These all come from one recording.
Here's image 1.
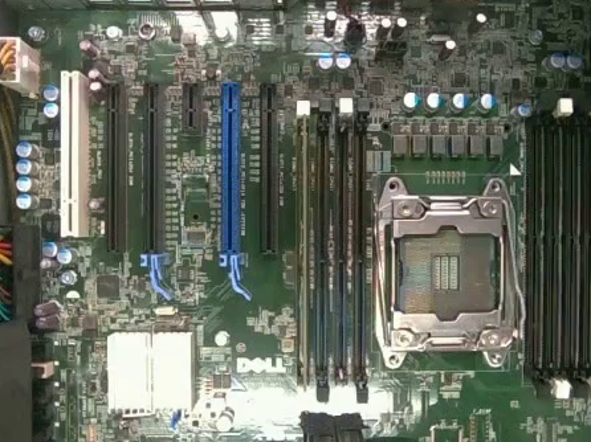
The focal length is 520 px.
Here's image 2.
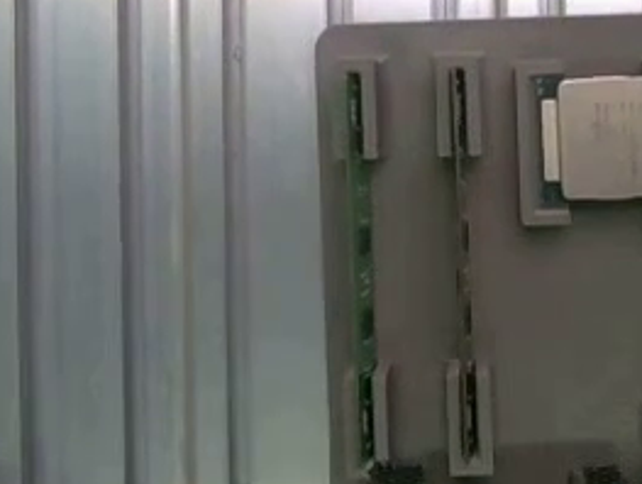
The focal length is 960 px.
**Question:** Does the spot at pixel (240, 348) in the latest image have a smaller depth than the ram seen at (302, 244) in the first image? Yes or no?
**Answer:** No.

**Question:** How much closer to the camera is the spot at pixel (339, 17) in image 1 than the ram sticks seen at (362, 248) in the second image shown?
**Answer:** 57 millimeters.

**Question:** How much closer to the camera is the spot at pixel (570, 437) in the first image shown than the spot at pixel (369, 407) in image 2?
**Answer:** 65 millimeters.

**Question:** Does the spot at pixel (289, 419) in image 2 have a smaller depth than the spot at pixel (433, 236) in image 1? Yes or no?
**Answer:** No.

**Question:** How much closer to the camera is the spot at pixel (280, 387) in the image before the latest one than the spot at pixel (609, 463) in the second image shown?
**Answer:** 69 millimeters.

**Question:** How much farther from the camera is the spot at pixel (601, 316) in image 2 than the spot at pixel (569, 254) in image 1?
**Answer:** 67 millimeters.

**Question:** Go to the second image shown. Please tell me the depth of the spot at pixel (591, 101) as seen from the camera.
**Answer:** 326 millimeters.

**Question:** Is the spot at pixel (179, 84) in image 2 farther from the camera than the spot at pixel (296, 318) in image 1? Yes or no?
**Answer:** Yes.

